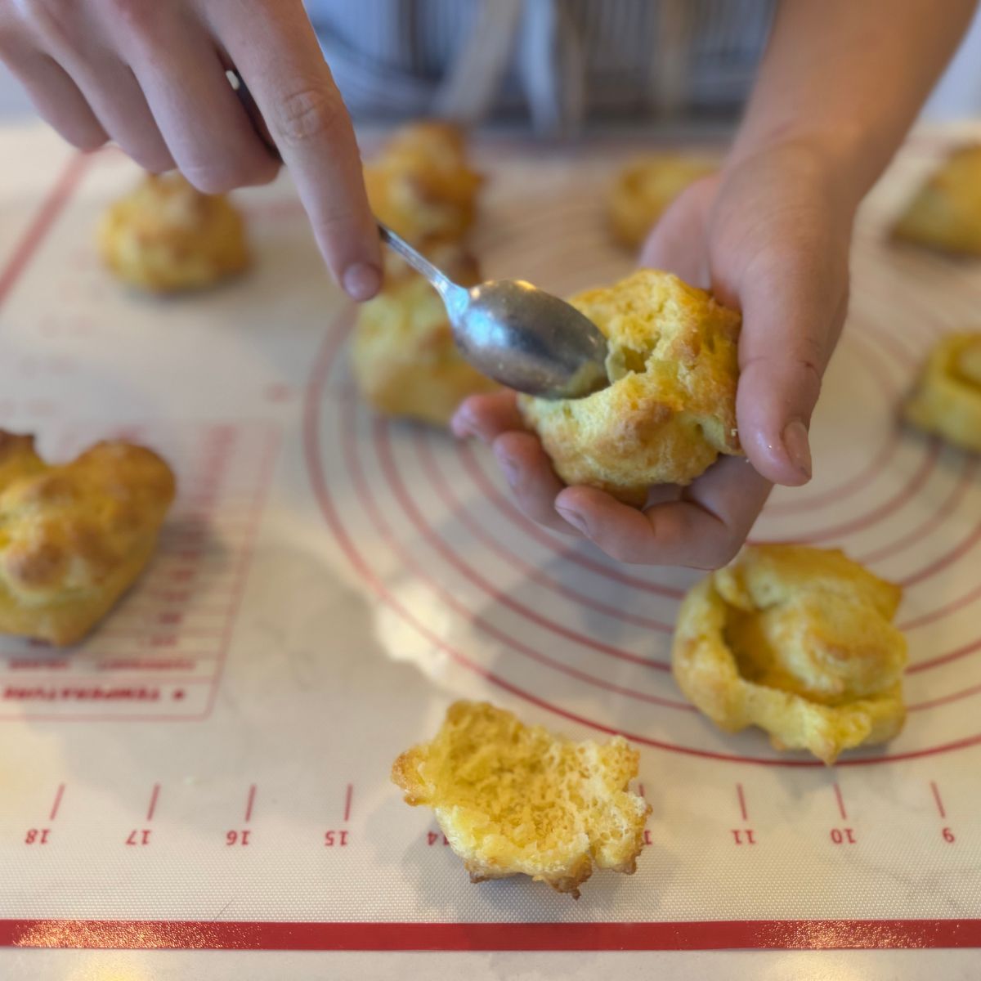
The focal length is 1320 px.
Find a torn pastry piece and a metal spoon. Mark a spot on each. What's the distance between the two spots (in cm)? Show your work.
Torn pastry piece: pixel (526, 798), depth ≈ 32.9 cm
Metal spoon: pixel (499, 315), depth ≈ 34.4 cm
Offset in the image plane ≈ 12.2 cm
Depth offset = 34.4 − 32.9 = 1.5 cm
Distance = √(offset in the image plane² + depth offset²) = √(12.2² + 1.5²) = 12.3 cm
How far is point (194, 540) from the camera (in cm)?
39.8
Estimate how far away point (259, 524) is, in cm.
40.3
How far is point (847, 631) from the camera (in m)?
0.342
